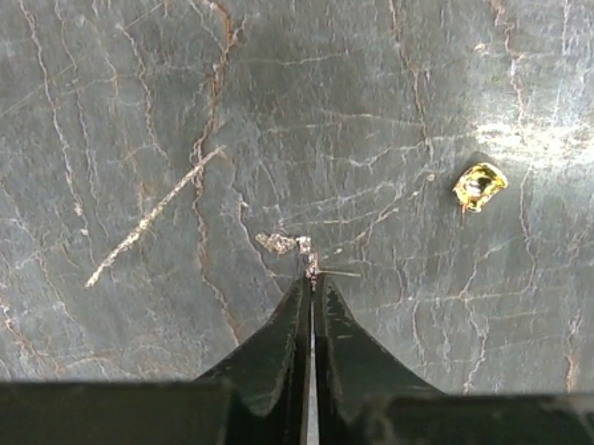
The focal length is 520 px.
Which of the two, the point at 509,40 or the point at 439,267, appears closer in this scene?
the point at 509,40

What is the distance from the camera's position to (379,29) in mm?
121

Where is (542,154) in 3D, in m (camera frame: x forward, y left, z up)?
(0.125, -0.060, 0.017)

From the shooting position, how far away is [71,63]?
139 mm

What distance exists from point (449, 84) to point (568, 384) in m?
0.096

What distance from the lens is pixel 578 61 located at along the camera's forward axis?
0.115m

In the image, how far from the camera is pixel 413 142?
13.0cm

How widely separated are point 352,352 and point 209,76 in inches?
3.12

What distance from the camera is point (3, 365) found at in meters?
0.190

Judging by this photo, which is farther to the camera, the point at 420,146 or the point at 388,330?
the point at 388,330

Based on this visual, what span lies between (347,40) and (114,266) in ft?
0.319

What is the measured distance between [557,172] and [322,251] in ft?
0.212

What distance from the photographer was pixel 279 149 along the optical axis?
0.452 ft

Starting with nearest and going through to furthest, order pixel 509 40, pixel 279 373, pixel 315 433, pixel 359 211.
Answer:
pixel 279 373
pixel 509 40
pixel 359 211
pixel 315 433

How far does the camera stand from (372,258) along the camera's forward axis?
14.5cm

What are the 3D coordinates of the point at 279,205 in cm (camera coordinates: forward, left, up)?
(14.4, 0.5, 0.5)

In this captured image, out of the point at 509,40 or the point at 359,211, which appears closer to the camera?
the point at 509,40

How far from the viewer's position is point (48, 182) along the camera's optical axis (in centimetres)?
15.5

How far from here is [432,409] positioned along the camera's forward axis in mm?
33

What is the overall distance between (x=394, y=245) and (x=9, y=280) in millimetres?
125

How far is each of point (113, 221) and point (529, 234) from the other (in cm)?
11.7

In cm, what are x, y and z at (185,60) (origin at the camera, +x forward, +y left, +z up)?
(13.3, 2.8, 4.1)

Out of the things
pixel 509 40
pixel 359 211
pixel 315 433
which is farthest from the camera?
pixel 315 433
